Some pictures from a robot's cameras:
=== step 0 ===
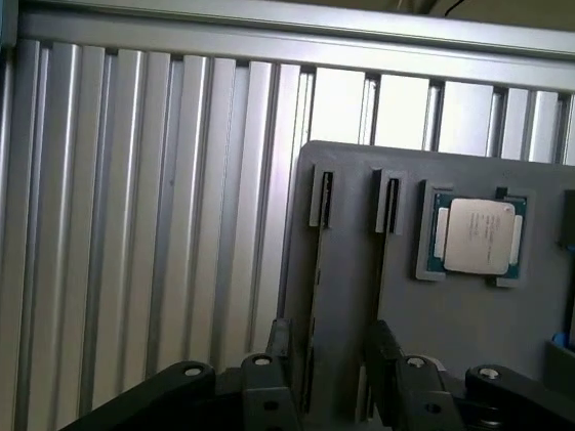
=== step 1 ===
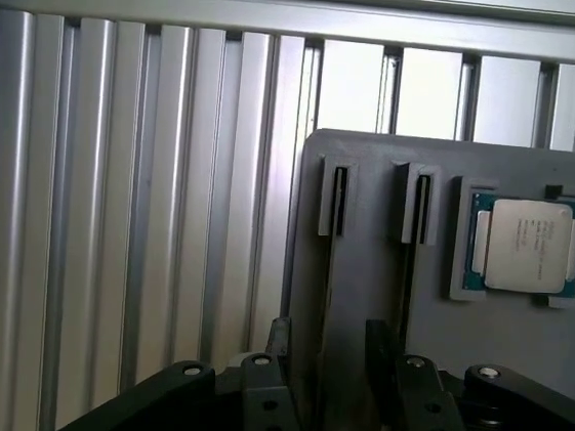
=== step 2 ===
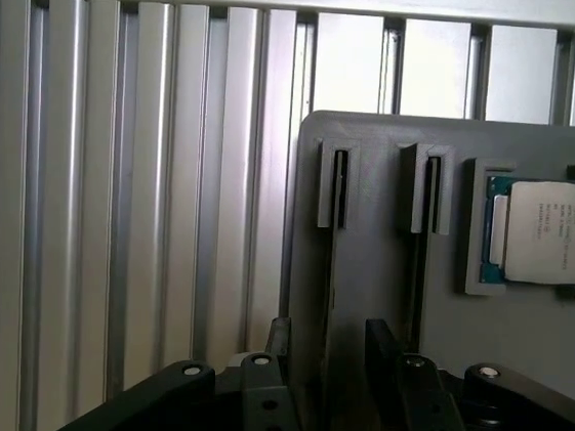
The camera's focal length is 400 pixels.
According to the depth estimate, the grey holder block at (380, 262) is 179 mm from the camera.
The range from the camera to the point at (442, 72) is 182 mm.
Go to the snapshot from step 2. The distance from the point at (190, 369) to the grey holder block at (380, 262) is 102 mm.
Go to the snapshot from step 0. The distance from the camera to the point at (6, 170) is 252 mm.
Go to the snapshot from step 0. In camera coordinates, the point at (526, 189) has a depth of 228 mm.
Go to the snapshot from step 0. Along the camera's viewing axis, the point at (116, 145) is 250 mm out.
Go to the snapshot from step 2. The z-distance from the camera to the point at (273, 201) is 186 mm.
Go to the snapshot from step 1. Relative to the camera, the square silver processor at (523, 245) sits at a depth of 181 mm.
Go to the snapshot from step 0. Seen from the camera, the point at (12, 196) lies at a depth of 252 mm.
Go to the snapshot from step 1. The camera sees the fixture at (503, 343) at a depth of 197 mm.
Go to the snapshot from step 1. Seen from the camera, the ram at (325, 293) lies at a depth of 196 mm.
